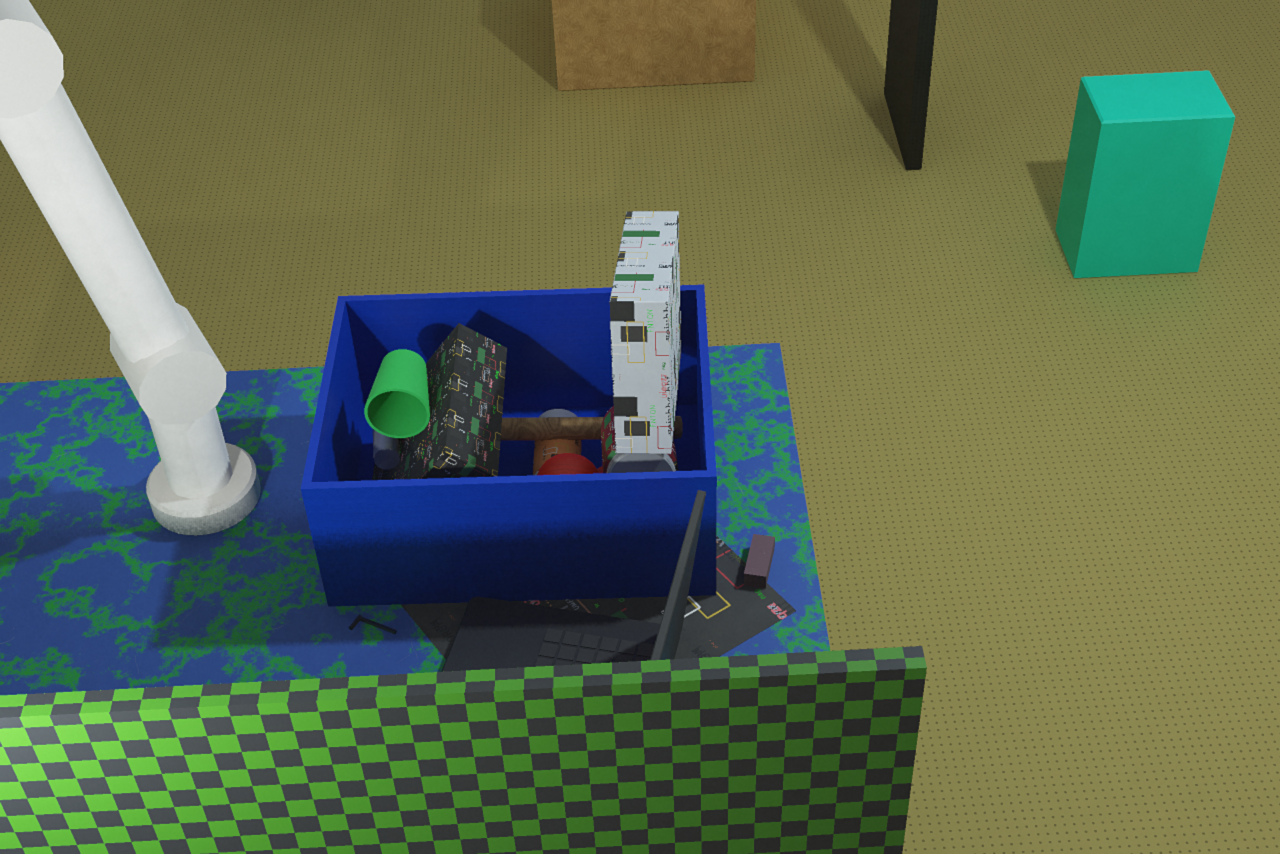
1. distance from camera to the box seen at (646, 332), in feet?
The box seen at (646, 332) sits about 5.2 feet away.
2. distance from camera to the hex key seen at (371, 623), in feet?
The hex key seen at (371, 623) sits about 5.6 feet away.
3. distance from camera to the block seen at (759, 561), in feet?
The block seen at (759, 561) sits about 5.7 feet away.
